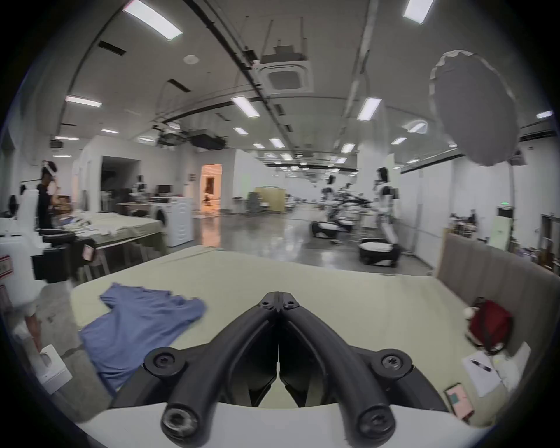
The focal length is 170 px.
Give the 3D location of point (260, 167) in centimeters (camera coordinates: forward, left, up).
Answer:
(741.8, 89.6, 266.5)

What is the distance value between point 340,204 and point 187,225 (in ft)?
10.612

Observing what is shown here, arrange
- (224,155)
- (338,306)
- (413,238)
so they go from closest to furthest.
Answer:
(338,306), (413,238), (224,155)

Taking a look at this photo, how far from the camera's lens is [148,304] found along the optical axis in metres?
0.521

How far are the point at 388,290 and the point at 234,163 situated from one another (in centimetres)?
727.2

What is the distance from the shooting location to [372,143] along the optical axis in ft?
16.186

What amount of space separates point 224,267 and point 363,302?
842mm

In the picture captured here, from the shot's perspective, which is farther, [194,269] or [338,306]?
[194,269]

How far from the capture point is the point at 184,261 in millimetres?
1042

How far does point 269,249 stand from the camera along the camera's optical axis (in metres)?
3.071

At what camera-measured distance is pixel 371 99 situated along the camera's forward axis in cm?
272.3

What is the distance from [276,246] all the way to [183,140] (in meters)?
6.575

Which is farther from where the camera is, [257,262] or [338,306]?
[257,262]

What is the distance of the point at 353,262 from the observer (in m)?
2.443

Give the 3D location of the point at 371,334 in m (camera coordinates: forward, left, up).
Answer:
(0.453, -0.330, -0.401)

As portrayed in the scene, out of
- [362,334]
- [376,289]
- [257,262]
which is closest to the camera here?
[362,334]

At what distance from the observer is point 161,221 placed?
2.451 m

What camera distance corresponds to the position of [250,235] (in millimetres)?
4061

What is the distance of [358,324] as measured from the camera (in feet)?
1.708

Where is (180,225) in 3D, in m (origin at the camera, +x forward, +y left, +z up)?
(2.475, 1.676, -0.027)

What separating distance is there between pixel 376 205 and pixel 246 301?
223.8 centimetres

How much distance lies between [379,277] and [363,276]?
11.5 cm

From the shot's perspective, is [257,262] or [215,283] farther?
[257,262]
